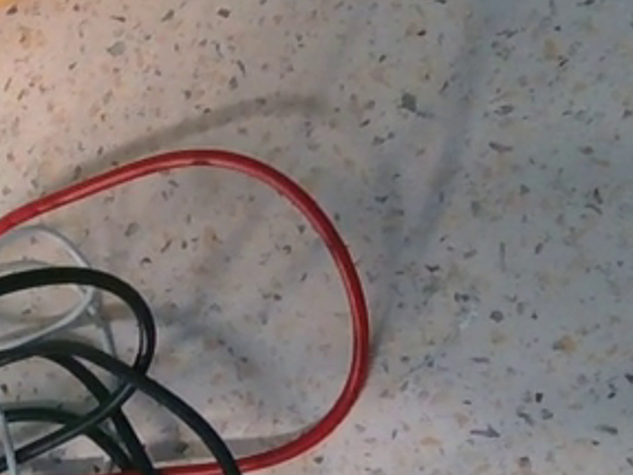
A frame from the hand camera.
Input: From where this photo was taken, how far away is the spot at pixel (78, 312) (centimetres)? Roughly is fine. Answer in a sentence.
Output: The camera is separated from the spot at pixel (78, 312) by 19 centimeters.
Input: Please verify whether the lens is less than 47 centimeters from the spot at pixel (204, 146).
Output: yes
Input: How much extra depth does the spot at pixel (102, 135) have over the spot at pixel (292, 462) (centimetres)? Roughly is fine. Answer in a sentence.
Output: The front-to-back separation from the spot at pixel (292, 462) back to the spot at pixel (102, 135) is 3 centimeters.
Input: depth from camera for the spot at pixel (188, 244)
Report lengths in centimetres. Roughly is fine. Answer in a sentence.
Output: Looking through the camera, the spot at pixel (188, 244) is about 19 centimeters away.
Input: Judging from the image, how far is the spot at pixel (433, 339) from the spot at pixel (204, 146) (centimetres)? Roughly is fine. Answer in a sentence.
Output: The Euclidean distance from the spot at pixel (433, 339) to the spot at pixel (204, 146) measures 7 centimeters.
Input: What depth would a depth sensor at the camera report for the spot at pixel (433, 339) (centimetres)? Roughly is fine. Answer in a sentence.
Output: From the viewpoint of this photo, the spot at pixel (433, 339) is 17 centimeters away.
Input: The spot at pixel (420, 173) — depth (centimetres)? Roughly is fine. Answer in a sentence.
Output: The estimated depth of the spot at pixel (420, 173) from the camera is 18 centimeters.
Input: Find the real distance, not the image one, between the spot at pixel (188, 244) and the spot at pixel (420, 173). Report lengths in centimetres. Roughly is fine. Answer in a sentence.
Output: The spot at pixel (420, 173) lies at a distance from the spot at pixel (188, 244) of about 5 centimeters.
